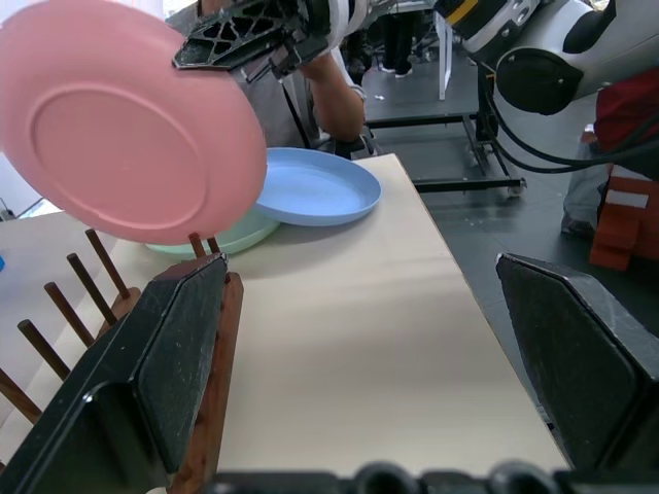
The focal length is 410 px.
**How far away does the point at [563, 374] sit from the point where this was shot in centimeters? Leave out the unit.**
7.5

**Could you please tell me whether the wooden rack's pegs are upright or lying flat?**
The rack's pegs are sticking up at a slant rather than lying flat.

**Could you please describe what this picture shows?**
A robot arm holds a pink plate above a wooden peg rack on a pale table, with a blue dish and a green dish nearby, while another gripper's dark jaws frame the foreground and people are visible in the background.

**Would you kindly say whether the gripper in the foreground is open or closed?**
It is open.

